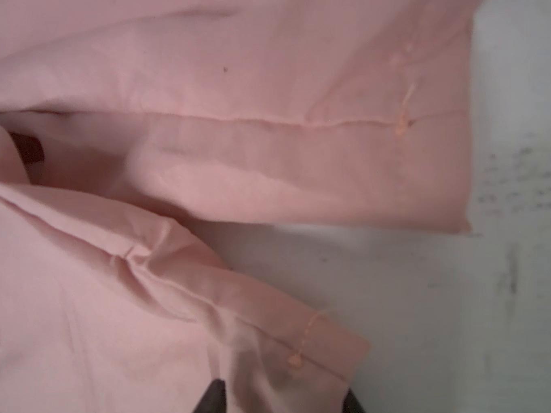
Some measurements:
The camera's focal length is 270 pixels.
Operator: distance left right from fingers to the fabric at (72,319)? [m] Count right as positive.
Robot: -0.093
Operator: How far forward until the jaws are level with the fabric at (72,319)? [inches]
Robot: 1.4
